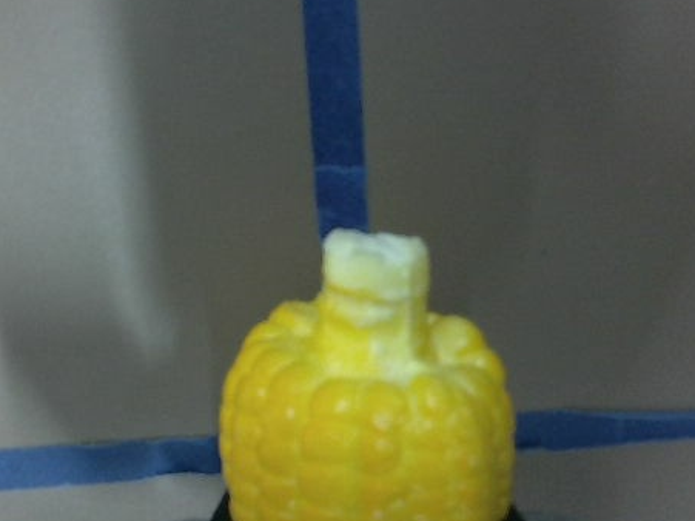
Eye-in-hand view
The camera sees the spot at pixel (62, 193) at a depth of 13.4 centimetres.
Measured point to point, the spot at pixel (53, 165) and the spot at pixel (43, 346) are 3.7 centimetres apart.
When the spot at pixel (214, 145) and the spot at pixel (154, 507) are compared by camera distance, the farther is the spot at pixel (154, 507).
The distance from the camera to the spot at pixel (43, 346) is 14.3 centimetres.
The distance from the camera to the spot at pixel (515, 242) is 14.6 centimetres.
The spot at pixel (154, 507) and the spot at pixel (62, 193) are 7.1 centimetres apart.
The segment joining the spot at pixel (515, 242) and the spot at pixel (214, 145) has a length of 6.3 centimetres.
